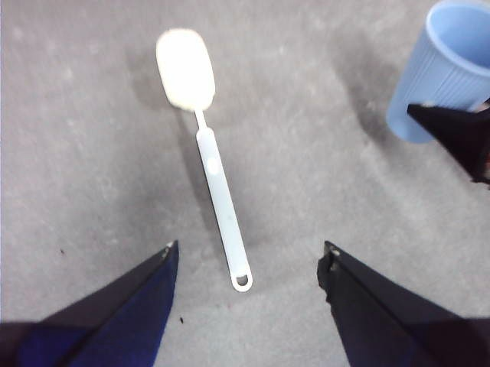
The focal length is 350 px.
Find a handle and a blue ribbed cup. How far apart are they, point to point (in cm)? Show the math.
Handle: pixel (240, 273), depth ≈ 32.7 cm
Blue ribbed cup: pixel (446, 74), depth ≈ 27.5 cm
Gap in the image plane ≈ 23.6 cm
Depth gap = 32.7 - 27.5 = 5.2 cm
Straight-line distance = √(gap in the image plane² + depth gap²) = √(23.6² + 5.2²) = 24.2 cm
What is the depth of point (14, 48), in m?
0.394
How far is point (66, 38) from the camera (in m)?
0.410
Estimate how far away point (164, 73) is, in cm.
36.1
